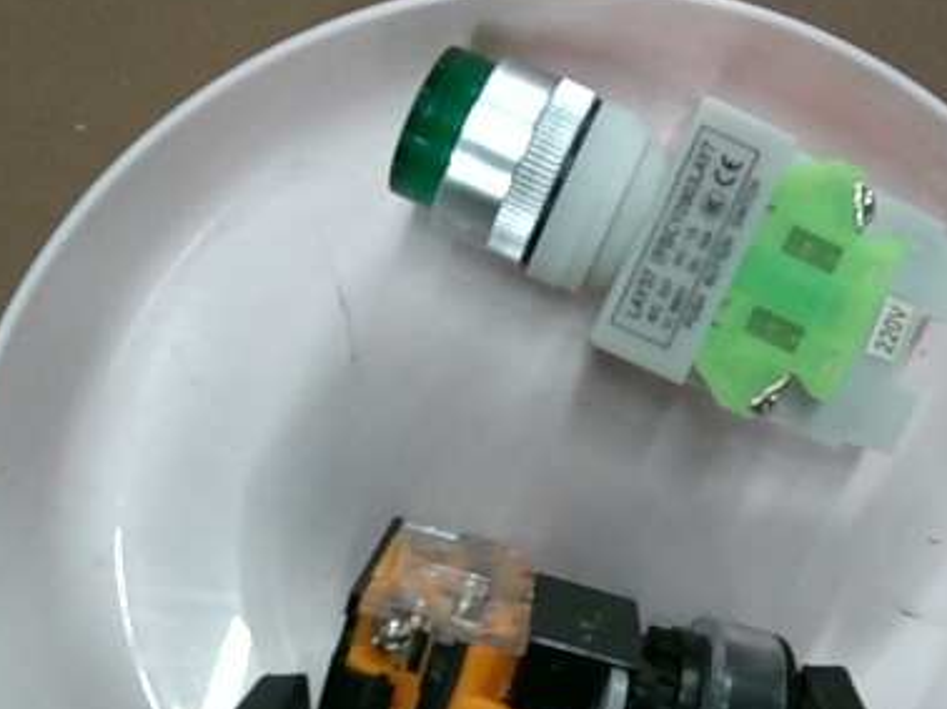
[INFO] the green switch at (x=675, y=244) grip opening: 3.6 centimetres
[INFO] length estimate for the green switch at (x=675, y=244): 7.9 centimetres
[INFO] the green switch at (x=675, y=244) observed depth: 13.0 centimetres
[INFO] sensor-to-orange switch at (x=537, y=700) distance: 12.7 centimetres
